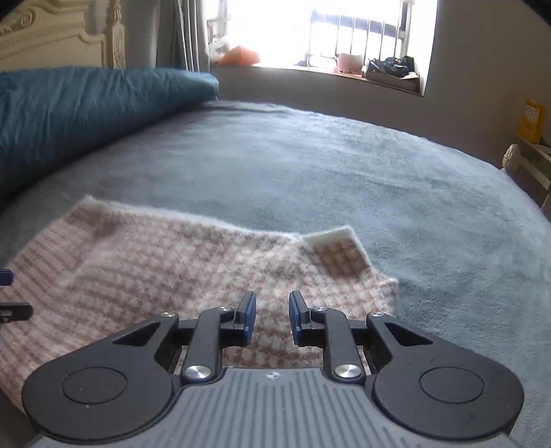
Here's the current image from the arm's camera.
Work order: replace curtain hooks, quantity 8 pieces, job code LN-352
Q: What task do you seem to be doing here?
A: I seem to be straightening or folding the bedding.
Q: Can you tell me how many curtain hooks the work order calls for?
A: The work order calls for 8 pieces.
Q: Estimate how far from the lens the teal duvet at (86, 110) is. No need to be exact. Reply in plain English.
A: From the lens, the teal duvet at (86, 110) is about 50 cm away.
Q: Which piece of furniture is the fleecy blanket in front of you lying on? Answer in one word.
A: Bed
Q: How far is point (216, 42) from where the picture was taken? No need to be exact. Reply in plain English.
A: In camera coordinates, point (216, 42) has a depth of 155 cm.
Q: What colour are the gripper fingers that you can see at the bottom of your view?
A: The gripper fingers are black.
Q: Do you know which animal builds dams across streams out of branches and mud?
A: The beaver
Q: is the bed at (344, 165) more distant from the lens than the windowsill at (319, 69)
Write 1 for yes and 0 for no.
A: 0
Q: Estimate the camera's range to point (394, 259). No need to be exact. Reply in plain English.
A: The camera is separated from point (394, 259) by 32 cm.
